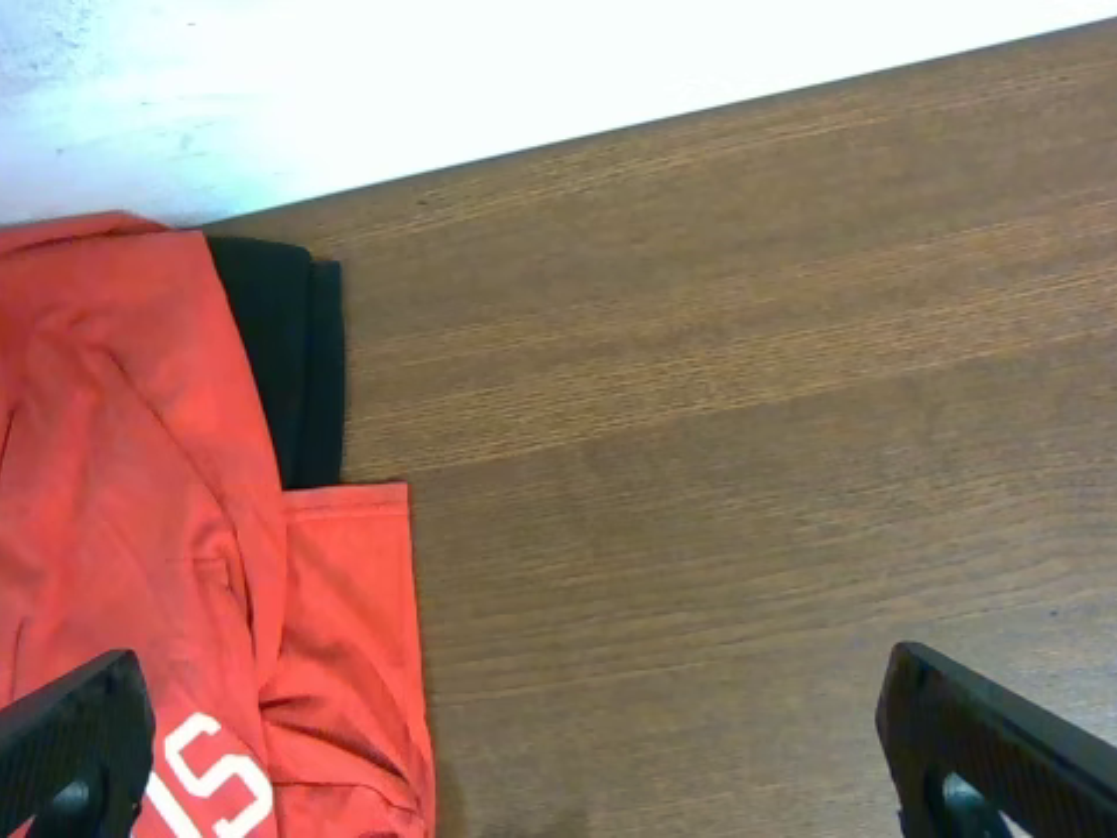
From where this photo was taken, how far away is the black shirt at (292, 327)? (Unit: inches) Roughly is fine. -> 14in
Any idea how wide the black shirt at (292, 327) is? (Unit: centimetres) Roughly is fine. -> 4cm
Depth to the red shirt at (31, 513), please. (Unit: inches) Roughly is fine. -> 13in
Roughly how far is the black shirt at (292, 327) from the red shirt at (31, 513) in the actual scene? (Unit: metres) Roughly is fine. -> 0.14m
